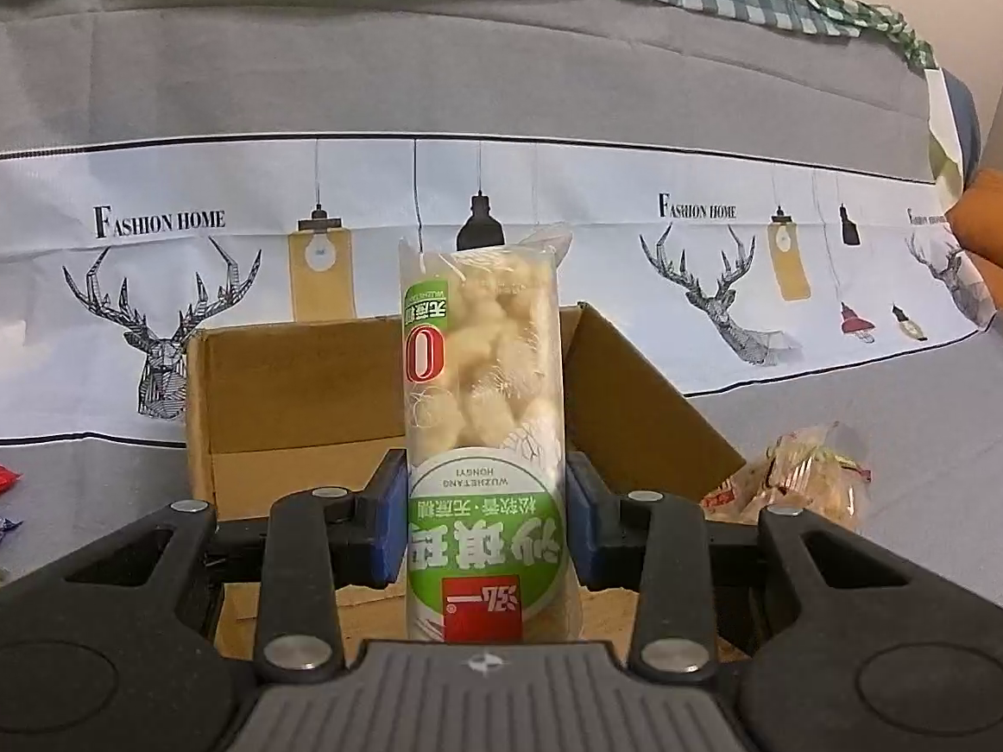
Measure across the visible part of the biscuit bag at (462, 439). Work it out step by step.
Physical size ≈ 3.3 cm
Edges: (406, 441), (564, 437)
Size in the image = √((564 - 406)² + (441 - 437)²) = 158 px
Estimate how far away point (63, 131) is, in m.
0.459
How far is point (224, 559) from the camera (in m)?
0.085
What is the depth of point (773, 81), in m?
0.801
